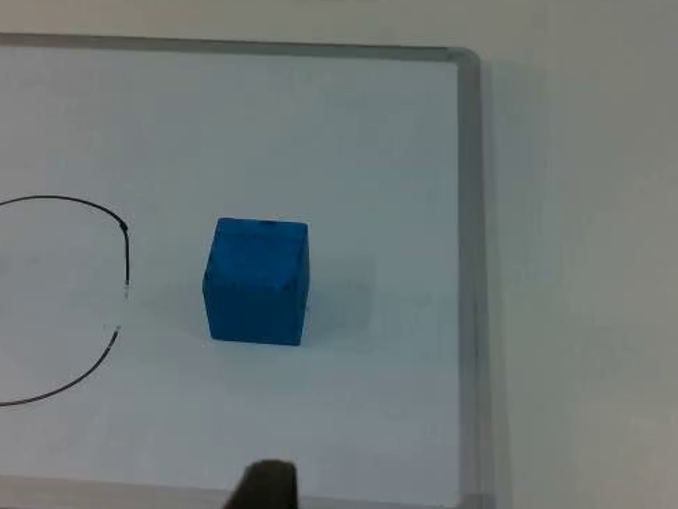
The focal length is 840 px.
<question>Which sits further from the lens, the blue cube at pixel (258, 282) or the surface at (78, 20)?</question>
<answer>The surface at (78, 20)</answer>
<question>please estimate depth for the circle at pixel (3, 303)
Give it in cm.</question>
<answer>49.3 cm</answer>
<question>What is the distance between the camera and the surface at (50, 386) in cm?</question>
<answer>45.3 cm</answer>
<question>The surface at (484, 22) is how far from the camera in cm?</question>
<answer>68.8 cm</answer>
